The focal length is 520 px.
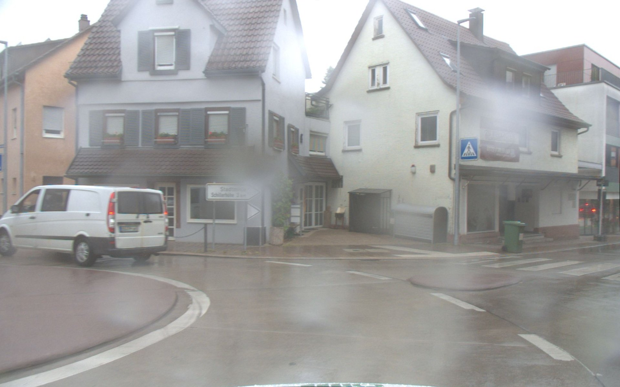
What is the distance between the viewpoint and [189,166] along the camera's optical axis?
16.0m

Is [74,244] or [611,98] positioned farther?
[611,98]

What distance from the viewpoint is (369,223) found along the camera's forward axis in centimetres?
2253

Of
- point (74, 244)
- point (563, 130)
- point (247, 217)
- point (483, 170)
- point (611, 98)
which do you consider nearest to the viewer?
point (74, 244)

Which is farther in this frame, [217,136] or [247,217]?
[217,136]

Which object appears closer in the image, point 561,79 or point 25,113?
point 25,113

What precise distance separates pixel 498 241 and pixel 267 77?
1172 cm

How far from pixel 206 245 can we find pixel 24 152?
1322cm

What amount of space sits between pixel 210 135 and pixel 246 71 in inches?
96.9

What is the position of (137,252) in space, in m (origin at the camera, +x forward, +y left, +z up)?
(12.04, 4.11, -1.37)

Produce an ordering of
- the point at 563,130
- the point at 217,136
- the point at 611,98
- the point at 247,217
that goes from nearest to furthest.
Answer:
the point at 247,217 → the point at 217,136 → the point at 563,130 → the point at 611,98

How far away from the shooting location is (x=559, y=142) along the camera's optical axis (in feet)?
87.3

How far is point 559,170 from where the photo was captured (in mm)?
26319

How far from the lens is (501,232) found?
2220 centimetres

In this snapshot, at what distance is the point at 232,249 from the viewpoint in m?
17.8

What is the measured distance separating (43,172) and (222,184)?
60.3 ft

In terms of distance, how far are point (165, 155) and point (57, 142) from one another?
998 centimetres

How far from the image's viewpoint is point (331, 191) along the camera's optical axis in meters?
25.5

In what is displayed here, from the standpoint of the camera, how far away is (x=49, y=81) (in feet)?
80.7

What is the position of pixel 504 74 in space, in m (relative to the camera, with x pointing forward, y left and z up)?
(23.44, -8.53, 5.00)

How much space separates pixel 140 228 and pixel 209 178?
5973mm

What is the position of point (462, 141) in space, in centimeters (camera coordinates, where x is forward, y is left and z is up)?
(1961, -554, 176)

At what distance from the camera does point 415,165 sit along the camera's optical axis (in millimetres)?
21750
